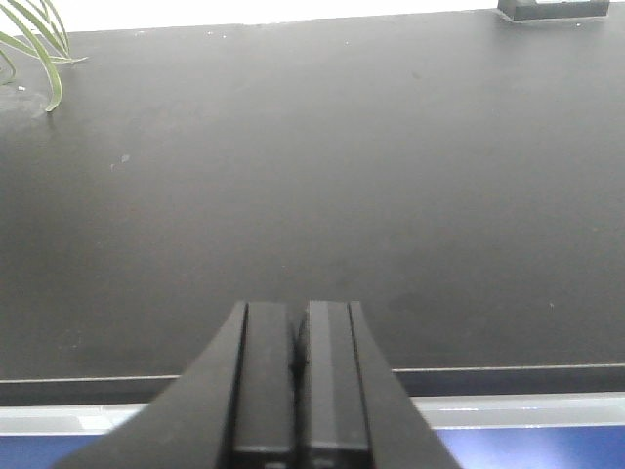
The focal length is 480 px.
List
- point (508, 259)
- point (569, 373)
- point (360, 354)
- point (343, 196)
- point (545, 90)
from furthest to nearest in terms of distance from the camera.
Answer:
point (545, 90), point (343, 196), point (508, 259), point (569, 373), point (360, 354)

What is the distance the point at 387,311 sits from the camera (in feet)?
0.907

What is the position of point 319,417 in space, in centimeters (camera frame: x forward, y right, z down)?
(7.9, 0.3, 3.3)

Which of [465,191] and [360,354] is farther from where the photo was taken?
[465,191]

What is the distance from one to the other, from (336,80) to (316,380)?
537mm

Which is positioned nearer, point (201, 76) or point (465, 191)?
point (465, 191)

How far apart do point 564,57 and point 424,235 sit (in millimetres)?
413

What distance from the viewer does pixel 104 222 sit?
0.374 metres

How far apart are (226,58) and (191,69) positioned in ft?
0.209

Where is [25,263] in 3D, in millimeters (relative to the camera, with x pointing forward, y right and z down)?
(339, -192, 35)

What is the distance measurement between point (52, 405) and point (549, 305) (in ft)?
0.909

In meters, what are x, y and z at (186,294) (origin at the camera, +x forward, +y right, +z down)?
(0.301, -0.072, 0.051)

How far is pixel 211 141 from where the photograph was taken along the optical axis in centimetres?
47.4

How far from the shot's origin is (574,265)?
0.981 feet

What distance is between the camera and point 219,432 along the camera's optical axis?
0.071 meters

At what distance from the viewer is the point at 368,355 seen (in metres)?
0.096

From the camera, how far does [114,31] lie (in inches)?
37.23

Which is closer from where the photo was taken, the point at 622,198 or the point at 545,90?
the point at 622,198

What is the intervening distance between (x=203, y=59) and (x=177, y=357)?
0.542 m

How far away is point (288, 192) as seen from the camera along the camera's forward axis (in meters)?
0.389

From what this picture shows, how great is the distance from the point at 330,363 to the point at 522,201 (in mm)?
309

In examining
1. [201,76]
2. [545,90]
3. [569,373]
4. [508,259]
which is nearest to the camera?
[569,373]

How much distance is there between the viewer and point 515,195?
0.362 m
